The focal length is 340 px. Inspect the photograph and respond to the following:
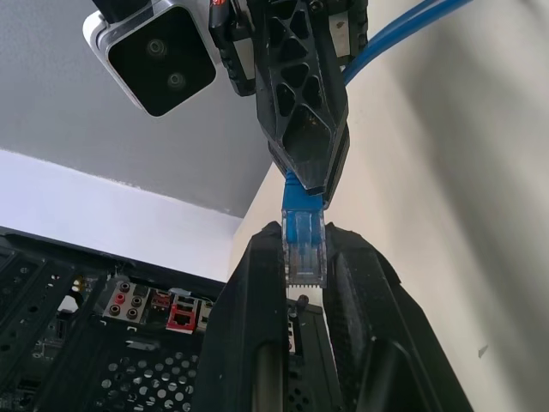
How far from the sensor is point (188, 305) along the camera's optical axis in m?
0.326

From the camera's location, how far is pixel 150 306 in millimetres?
306

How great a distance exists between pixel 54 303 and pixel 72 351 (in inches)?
1.72

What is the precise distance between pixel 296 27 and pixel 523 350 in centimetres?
14.7

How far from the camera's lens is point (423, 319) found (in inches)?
2.52

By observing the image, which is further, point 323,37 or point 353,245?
point 323,37

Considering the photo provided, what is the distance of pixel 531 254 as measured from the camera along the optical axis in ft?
0.456

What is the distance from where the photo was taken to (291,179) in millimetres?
100

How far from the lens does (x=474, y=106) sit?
0.637ft

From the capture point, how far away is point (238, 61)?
147 millimetres

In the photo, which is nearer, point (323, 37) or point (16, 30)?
point (323, 37)

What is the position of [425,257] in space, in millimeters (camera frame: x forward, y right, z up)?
(200, 89, -30)

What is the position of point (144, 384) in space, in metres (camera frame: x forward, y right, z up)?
(0.271, -0.105, -0.143)

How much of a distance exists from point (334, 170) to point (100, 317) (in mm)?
273

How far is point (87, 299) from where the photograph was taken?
289 millimetres

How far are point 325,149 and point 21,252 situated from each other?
0.317 m

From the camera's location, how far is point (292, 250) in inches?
3.50

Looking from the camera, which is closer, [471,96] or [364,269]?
[364,269]

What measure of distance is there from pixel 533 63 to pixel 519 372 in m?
0.143

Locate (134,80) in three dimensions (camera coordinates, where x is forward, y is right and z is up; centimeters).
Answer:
(15.0, -6.2, 5.7)

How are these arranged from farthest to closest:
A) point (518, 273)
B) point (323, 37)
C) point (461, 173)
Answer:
point (461, 173), point (518, 273), point (323, 37)

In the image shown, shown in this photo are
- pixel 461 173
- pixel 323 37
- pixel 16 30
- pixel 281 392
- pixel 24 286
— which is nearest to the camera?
pixel 281 392

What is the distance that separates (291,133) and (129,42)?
9.0 cm
